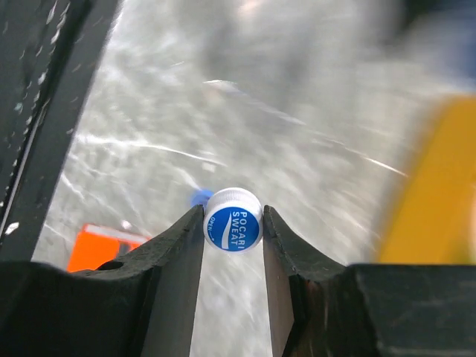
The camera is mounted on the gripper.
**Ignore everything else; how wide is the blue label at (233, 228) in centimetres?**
2.4

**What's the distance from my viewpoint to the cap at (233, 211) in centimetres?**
13.2

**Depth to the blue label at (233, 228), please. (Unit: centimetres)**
13.5

